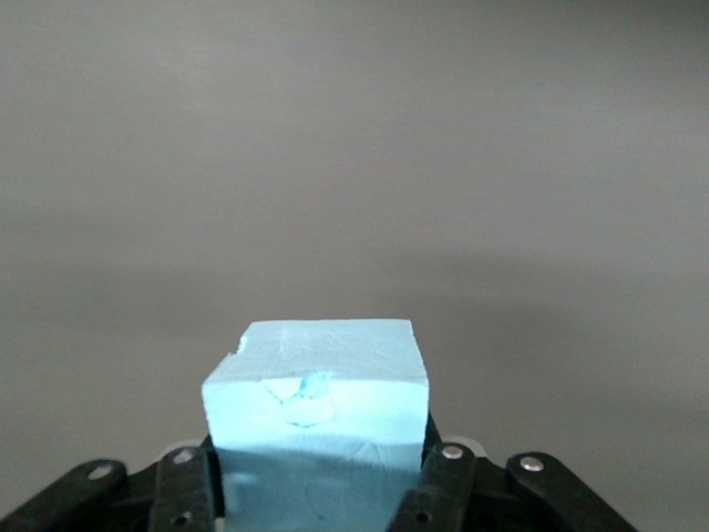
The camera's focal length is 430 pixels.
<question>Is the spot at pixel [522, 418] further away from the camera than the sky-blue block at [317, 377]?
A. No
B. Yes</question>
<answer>B.</answer>
